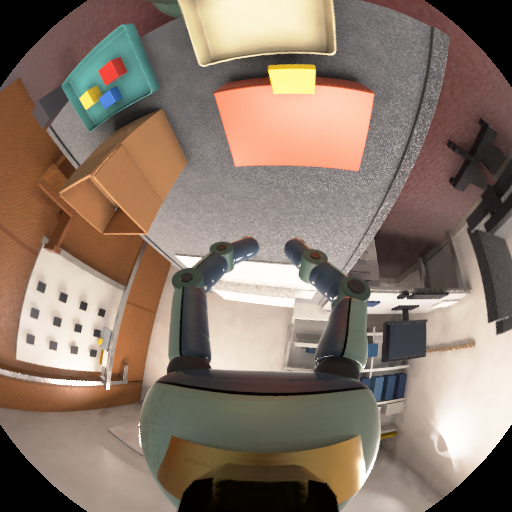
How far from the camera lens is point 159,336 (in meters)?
2.738

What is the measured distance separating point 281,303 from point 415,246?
182.5 centimetres

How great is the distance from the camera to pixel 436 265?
4.940 ft

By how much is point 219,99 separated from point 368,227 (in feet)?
1.970

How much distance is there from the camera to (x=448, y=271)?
1.267m

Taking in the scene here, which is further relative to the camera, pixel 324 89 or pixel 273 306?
pixel 273 306

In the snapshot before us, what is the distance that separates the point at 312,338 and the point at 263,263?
3.985 ft

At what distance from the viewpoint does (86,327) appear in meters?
1.426

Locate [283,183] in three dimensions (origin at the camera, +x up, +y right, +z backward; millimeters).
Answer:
(204, 77, -489)

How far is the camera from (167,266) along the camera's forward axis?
10.721ft

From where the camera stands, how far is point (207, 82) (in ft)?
0.814

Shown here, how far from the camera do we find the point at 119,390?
178.9cm

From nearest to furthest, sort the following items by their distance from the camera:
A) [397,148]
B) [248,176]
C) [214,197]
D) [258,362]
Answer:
[397,148], [248,176], [214,197], [258,362]

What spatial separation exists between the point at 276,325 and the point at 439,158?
2.742 meters

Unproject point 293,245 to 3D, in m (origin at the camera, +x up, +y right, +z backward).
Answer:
(0.005, 0.017, -0.084)

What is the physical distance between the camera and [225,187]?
0.537 meters

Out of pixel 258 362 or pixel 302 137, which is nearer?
pixel 302 137

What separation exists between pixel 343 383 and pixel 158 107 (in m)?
0.527

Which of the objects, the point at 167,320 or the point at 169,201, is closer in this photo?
the point at 169,201

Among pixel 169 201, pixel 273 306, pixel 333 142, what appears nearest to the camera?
pixel 333 142

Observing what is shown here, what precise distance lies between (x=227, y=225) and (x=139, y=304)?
269.8cm

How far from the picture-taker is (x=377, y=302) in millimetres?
1282

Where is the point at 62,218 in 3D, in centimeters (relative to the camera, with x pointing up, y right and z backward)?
(35.4, -182.5, -102.4)
